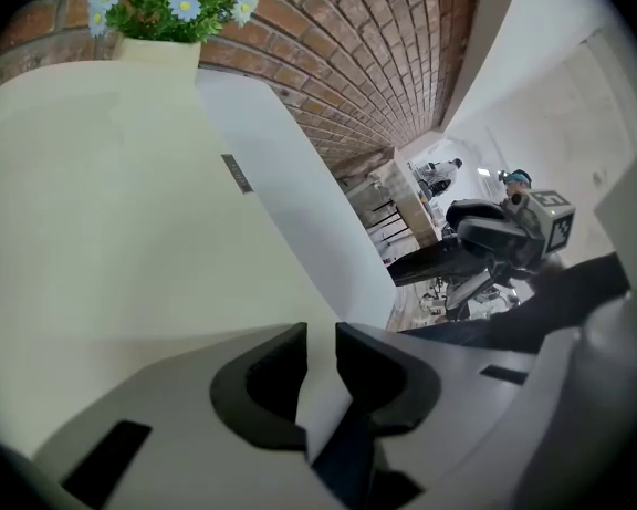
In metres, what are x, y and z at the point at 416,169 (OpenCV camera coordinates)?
(1.978, -1.688, 2.837)

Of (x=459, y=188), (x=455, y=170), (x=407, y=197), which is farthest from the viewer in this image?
(x=459, y=188)

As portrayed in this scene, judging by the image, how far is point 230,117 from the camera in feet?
0.62

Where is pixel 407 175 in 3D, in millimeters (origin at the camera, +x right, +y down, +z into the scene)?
(767, -675, 1244)

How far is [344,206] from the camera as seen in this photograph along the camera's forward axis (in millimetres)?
328

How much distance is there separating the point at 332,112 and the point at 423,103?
0.90 meters

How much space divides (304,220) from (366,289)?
0.17m

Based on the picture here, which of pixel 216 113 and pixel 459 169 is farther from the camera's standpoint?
pixel 459 169

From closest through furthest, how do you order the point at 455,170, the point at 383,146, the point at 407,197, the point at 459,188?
1. the point at 407,197
2. the point at 383,146
3. the point at 455,170
4. the point at 459,188

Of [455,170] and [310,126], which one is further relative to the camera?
[455,170]

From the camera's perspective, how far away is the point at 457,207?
19.0cm

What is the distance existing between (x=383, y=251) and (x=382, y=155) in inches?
50.24

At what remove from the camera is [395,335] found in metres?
0.08

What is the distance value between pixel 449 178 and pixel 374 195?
155.1 cm

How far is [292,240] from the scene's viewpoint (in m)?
0.22

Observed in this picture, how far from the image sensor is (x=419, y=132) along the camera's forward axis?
1.66m

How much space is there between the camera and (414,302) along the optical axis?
248.3 cm

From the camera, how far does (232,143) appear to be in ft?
0.61

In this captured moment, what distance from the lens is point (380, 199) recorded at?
264.2cm

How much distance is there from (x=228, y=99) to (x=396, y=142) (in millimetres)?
2082

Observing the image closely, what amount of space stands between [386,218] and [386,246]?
447 millimetres

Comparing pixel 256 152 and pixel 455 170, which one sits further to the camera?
pixel 455 170

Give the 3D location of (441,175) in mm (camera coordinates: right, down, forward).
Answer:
(2335, -1468, 2532)
